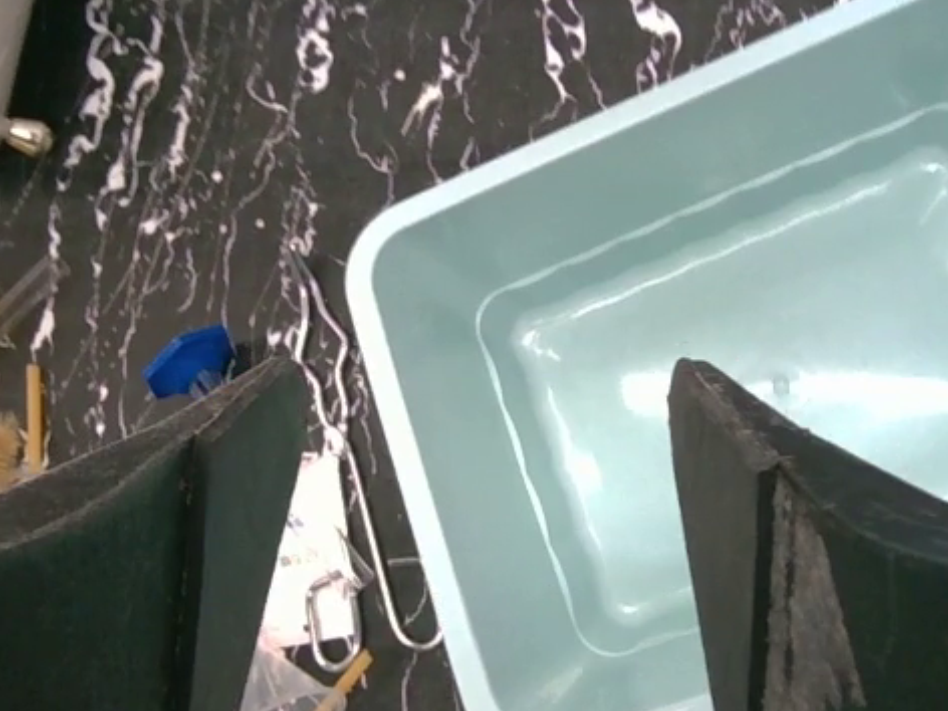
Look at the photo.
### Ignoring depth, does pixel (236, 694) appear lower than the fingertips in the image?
Yes.

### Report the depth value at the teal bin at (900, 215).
43.1 cm.

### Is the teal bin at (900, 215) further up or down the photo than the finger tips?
Up.

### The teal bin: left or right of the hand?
Right.

